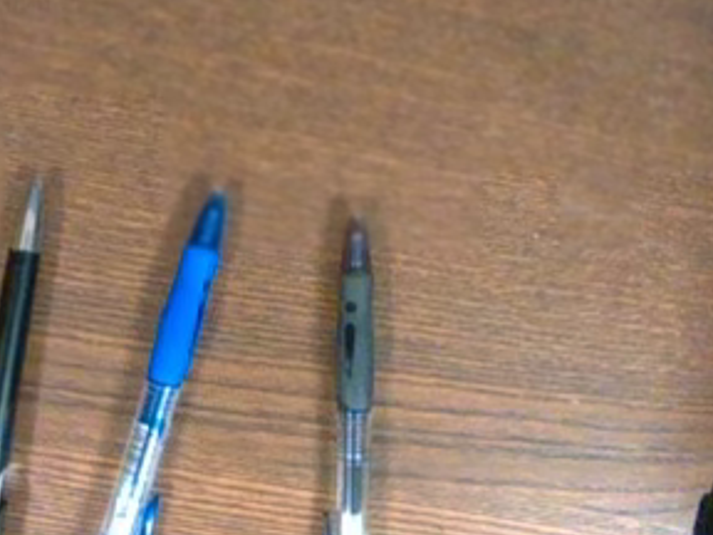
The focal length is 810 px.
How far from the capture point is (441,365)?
9.81 inches

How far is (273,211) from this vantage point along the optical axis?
0.241 metres

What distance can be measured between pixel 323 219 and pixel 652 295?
0.107 m

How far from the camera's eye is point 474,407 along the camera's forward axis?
0.251m

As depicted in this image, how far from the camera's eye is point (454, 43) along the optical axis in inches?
9.74

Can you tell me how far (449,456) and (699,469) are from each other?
0.267 ft

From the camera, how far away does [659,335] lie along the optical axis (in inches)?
10.20

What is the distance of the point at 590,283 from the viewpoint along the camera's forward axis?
0.838 ft

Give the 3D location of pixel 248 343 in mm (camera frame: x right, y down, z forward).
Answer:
(-32, 22, 240)

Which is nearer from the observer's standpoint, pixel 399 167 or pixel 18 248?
pixel 18 248

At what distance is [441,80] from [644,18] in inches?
2.76

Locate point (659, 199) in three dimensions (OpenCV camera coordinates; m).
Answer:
(0.096, -0.022, 0.258)

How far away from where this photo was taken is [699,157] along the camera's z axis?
0.260 m

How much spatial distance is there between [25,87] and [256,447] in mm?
126

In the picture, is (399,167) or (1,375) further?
(399,167)

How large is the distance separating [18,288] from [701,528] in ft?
0.612

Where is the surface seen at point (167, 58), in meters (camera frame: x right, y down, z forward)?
(-0.057, -0.063, 0.235)

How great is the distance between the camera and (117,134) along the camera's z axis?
233 mm

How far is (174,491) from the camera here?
23.8 cm

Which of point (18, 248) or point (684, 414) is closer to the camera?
point (18, 248)

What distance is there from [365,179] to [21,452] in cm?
12.8
